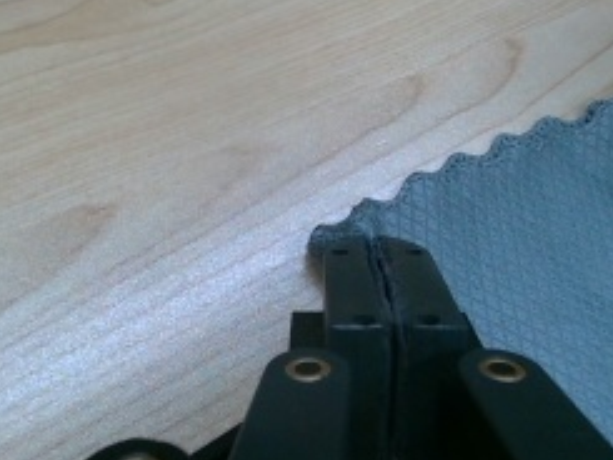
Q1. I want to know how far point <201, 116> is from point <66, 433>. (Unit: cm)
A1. 7.5 cm

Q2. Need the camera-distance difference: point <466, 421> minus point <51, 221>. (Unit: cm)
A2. -5.2 cm

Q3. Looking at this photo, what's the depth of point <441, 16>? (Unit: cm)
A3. 15.4 cm

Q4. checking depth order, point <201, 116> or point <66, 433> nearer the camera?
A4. point <66, 433>

